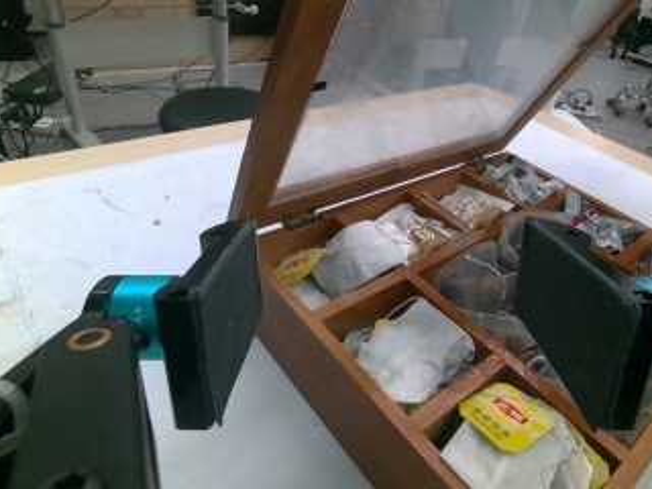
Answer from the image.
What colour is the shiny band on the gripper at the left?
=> Teal blue
Work out how far pixel 567,408 is from the camera's viewpoint. [millimeters]
=> 175 mm
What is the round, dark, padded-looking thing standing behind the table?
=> A stool
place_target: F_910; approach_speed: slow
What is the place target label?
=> F_910
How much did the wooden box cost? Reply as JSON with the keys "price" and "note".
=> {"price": null, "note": "The photo doesn't show what the box cost, so I can't tell."}
How far is the yellow-labelled tea bag at 508,418 from me, looking through this camera (millimeters)?
=> 168 mm
